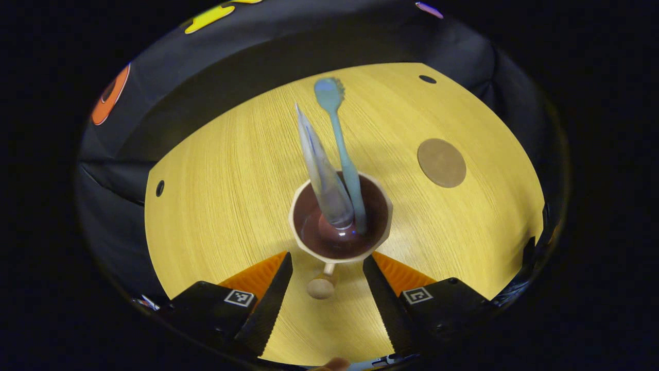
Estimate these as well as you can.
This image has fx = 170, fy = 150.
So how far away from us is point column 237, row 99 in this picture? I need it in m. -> around 0.309m
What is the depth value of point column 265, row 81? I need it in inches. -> around 11.6in
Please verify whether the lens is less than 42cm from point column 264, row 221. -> yes
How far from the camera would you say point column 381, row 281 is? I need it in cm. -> around 9.5cm
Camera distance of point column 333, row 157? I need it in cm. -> around 23.4cm
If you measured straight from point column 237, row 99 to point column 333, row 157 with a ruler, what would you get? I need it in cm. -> around 32.4cm
